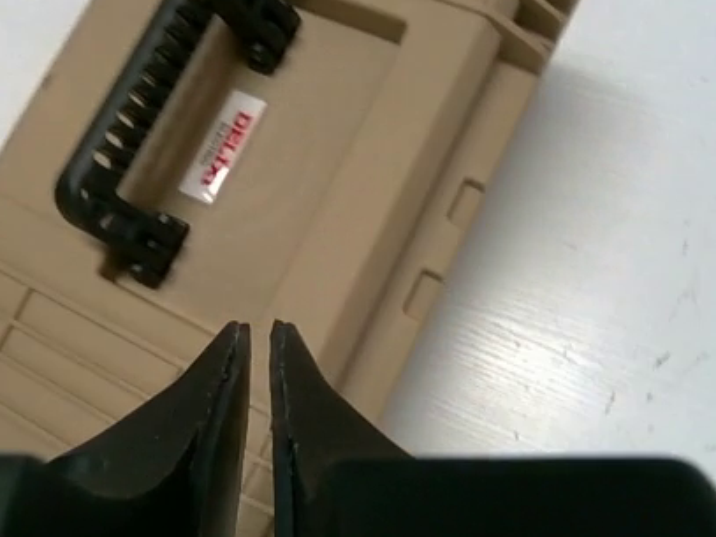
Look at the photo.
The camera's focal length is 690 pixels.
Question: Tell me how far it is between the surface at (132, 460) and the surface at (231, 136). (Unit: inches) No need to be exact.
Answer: approximately 11in

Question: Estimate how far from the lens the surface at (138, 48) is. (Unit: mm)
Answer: approximately 279mm

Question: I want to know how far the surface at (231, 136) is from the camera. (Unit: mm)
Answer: approximately 334mm

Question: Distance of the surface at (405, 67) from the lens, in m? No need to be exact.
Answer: approximately 0.32m

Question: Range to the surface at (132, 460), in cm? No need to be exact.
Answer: approximately 7cm

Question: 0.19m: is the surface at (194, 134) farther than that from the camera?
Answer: yep

